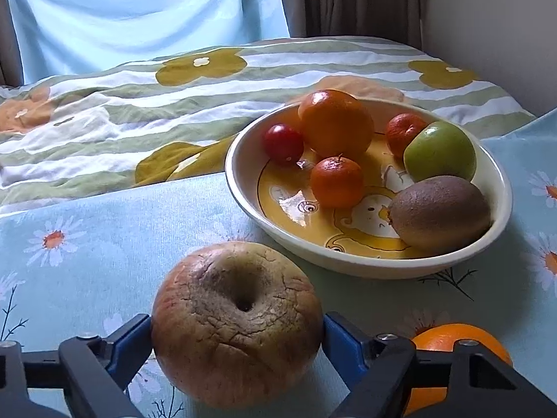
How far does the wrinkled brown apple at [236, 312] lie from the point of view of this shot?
The depth is 12.7 cm.
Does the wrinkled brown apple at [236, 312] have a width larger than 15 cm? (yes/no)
No.
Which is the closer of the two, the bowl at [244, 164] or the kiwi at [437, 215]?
The kiwi is nearer the lens.
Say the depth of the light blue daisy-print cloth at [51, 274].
23.7 cm from the camera.
